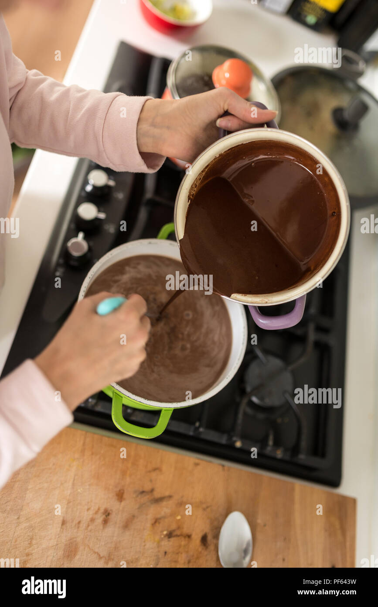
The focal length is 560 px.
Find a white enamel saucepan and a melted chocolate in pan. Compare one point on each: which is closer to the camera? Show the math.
White enamel saucepan: at (331, 258), depth ≈ 61.7 cm
Melted chocolate in pan: at (273, 212), depth ≈ 69.0 cm
Depths: 61.7 < 69.0
Closer: white enamel saucepan
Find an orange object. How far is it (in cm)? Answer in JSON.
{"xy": [234, 76], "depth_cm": 83.9}
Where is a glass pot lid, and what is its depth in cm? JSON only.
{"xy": [202, 72], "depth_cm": 91.2}
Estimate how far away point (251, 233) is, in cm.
69.0
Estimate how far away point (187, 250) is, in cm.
66.0
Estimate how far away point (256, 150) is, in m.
0.679
